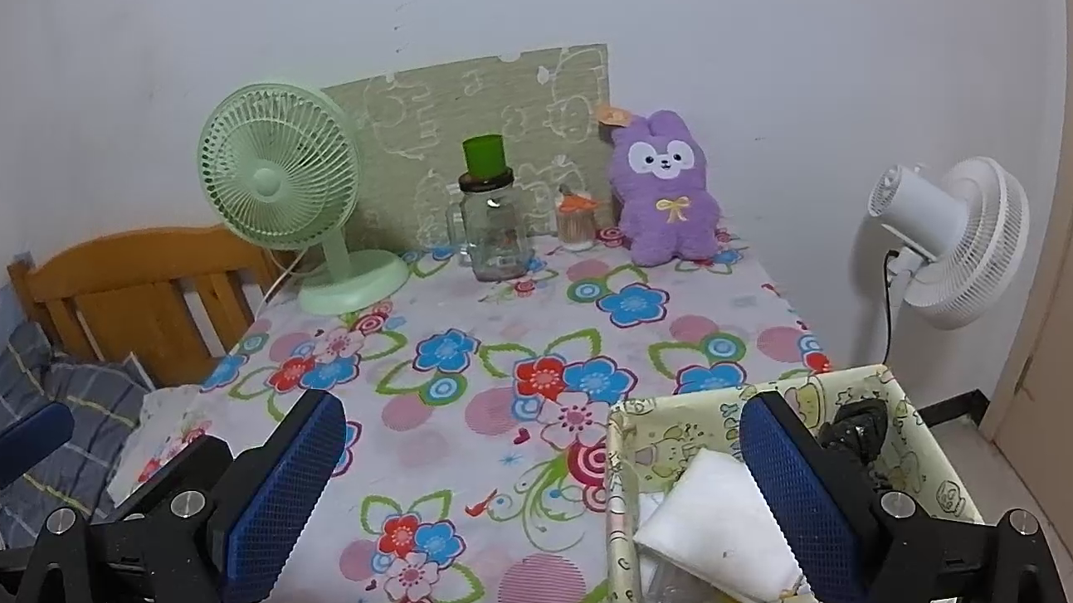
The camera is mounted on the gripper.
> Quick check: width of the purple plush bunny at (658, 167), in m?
0.122 m
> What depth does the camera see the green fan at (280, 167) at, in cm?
52.8 cm
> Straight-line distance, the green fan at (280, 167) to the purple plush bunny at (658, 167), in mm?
478 mm
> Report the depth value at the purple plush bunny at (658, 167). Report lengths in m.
0.668 m
